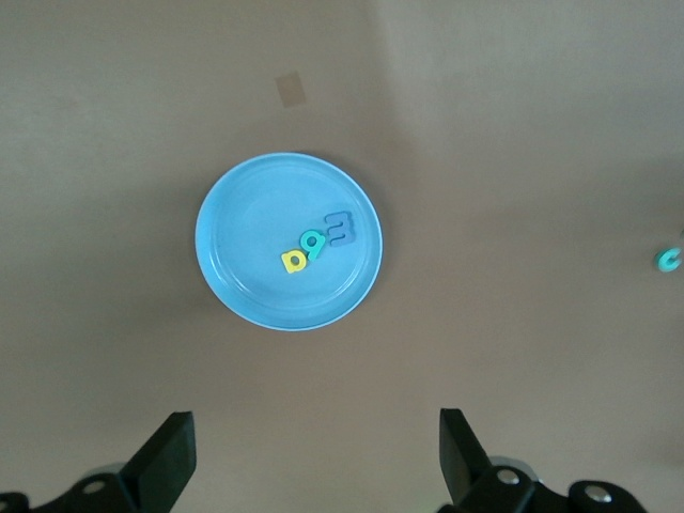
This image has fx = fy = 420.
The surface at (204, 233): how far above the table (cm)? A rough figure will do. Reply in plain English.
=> Relative to the table, the height of the surface at (204, 233) is 2 centimeters.
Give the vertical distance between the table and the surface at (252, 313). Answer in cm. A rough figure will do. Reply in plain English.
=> The surface at (252, 313) is 2 centimeters above the table.
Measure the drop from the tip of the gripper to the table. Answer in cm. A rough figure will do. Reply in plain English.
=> To bring its tips level with the table, the hand must descend 31 centimeters.
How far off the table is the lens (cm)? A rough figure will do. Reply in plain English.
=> The lens's height over the table is 45 centimeters.
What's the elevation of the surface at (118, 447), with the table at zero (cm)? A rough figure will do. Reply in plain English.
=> Relative to the table, the height of the surface at (118, 447) is 0 centimeters.
